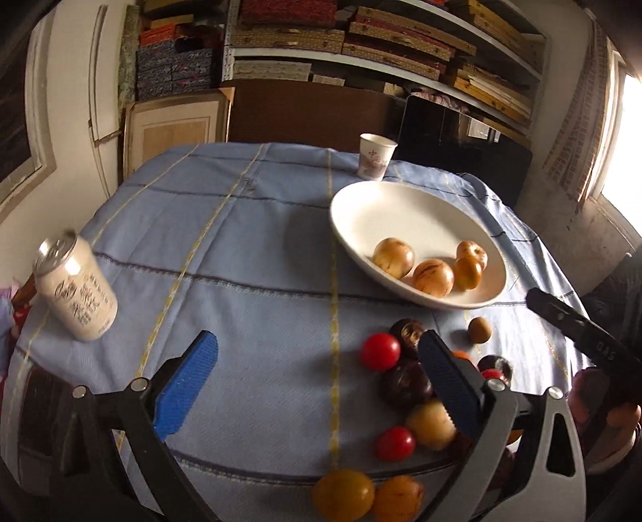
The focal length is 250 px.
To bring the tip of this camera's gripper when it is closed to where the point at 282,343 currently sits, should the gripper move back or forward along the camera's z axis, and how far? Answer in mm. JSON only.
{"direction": "forward", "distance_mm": 64}

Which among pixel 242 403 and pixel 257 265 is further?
pixel 257 265

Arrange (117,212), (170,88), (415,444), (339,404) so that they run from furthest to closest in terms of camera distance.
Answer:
(170,88), (117,212), (339,404), (415,444)

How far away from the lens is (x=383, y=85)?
3.331 ft

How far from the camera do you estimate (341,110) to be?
105.8cm

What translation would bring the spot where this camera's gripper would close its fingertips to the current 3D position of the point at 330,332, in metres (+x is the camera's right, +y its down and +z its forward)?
(0.011, 0.024, 0.078)

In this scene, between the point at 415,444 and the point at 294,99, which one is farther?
the point at 294,99

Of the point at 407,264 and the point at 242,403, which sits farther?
the point at 407,264

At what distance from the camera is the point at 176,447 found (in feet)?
0.378

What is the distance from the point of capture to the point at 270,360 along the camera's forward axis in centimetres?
18.2

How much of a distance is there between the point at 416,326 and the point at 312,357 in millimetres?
92

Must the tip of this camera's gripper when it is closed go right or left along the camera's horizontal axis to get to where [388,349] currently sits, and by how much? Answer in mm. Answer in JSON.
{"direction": "right", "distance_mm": 53}

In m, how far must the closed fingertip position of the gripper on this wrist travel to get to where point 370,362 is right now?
0.071

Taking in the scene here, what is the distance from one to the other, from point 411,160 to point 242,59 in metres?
1.043

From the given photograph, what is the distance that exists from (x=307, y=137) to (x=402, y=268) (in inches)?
44.34

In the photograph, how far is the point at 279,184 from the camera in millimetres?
393

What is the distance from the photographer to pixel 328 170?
0.470 m

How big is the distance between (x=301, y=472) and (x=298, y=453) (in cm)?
1.4

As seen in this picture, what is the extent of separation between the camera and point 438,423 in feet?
0.426

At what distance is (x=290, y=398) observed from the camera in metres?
0.163

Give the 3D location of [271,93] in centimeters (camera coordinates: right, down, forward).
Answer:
(-22.9, -84.6, 99.6)

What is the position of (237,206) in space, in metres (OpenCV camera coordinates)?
(-0.112, -0.082, 0.328)

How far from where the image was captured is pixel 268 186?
38.5 cm

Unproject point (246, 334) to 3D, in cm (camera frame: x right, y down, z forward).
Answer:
(-5.9, 5.8, 19.6)

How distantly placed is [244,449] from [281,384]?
59 mm

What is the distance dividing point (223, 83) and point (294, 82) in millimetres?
364

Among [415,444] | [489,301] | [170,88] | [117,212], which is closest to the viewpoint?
[415,444]
